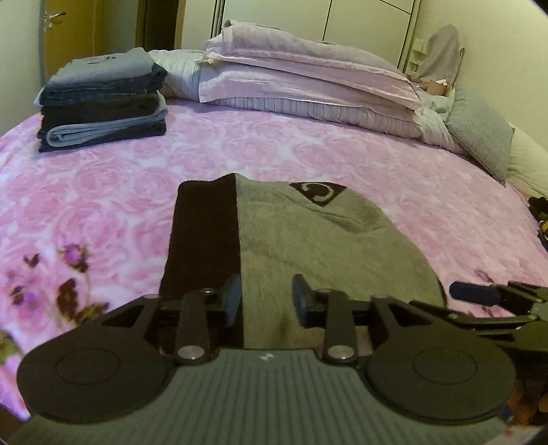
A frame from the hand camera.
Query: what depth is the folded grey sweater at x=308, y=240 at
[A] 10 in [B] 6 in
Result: A
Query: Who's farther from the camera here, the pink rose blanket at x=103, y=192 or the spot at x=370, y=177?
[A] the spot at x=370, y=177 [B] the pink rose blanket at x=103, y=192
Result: A
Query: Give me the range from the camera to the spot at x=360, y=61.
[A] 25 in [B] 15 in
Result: A
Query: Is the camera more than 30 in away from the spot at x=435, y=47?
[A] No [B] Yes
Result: B
